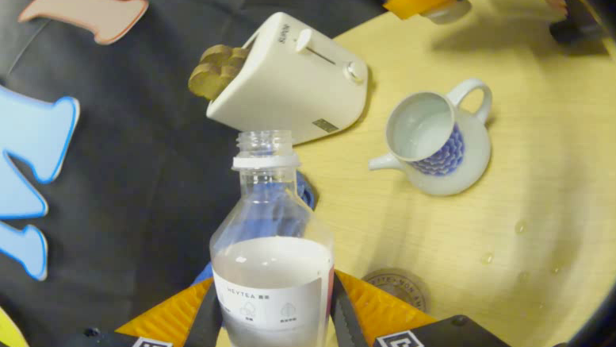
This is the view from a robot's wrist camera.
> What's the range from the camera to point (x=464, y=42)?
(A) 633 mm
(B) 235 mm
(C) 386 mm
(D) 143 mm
(B) 235 mm
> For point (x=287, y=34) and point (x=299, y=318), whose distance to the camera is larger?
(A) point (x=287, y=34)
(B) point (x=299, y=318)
(A) point (x=287, y=34)
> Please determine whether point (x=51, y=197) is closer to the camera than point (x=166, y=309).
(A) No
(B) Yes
(A) No
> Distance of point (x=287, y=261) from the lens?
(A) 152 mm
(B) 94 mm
(B) 94 mm
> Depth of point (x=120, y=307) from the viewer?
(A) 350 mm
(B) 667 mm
(A) 350 mm
